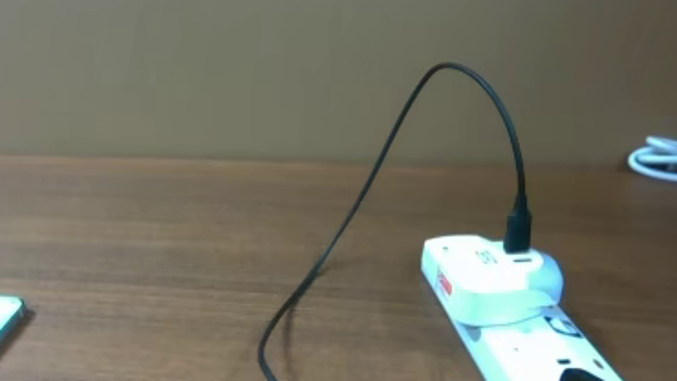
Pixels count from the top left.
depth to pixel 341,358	14.7 inches.
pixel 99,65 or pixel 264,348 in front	Pixel 264,348.
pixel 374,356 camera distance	14.8 inches.
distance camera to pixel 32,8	22.2 inches.
